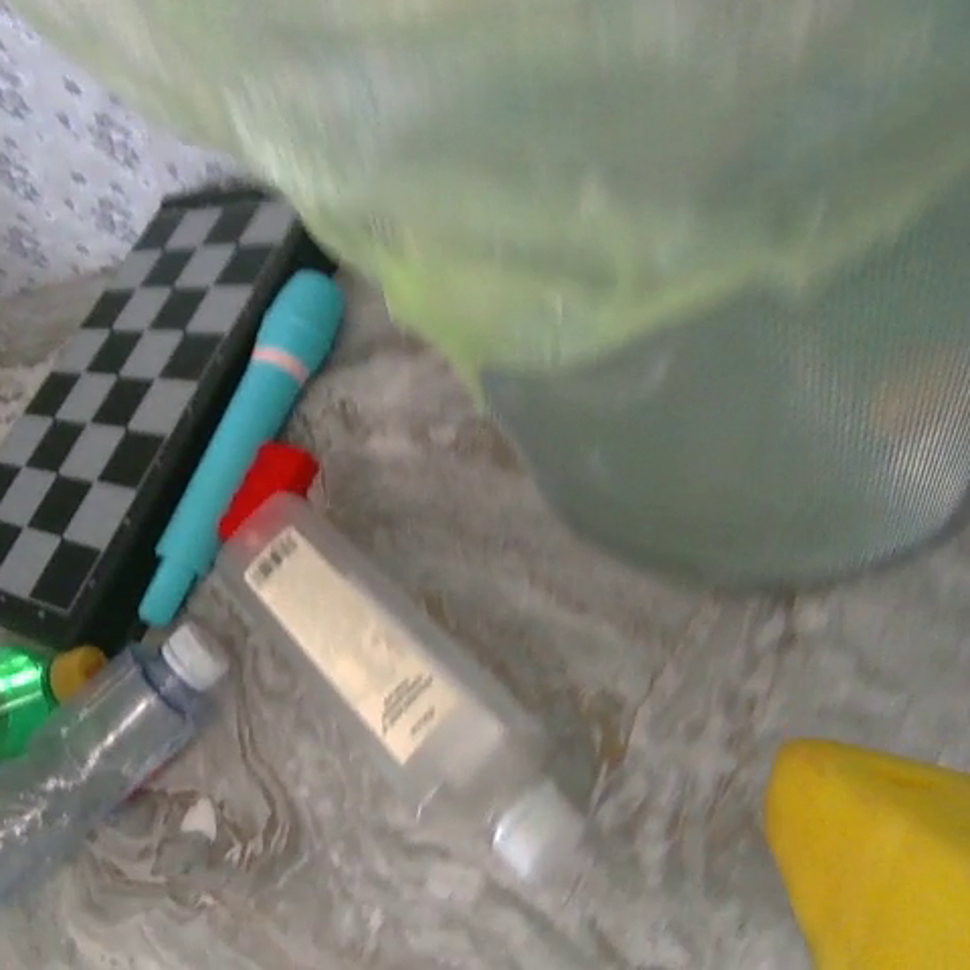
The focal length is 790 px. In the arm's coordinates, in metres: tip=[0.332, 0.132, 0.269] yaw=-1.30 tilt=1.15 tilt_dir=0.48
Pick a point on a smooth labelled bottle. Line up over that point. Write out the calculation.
Smooth labelled bottle: pixel (368, 677)
Where the gripper would land: below the image
Offset right in the image ≈ -0.087 m
Offset up in the image ≈ 0.104 m
Image right, in the arm's axes = (cos(yaw), sin(yaw)) = (cos(-1.30), sin(-1.30)) = (0.267, -0.964)
Image up, in the arm's axes = (-sin(yaw), cos(yaw)) = (0.964, 0.267)
Move = offset right * image right + offset up * image up = -0.087 * (0.267, -0.964) + 0.104 * (0.964, 0.267) = (0.077, 0.112) m
New position = tip + move = (0.332, 0.132) + (0.077, 0.112) = (0.409, 0.244) m
Distance to move = sqrt(0.077^2 + 0.112^2) = 0.136 m
Already lined up (within 0.02 m)? 0.136 >= 0.02, so no
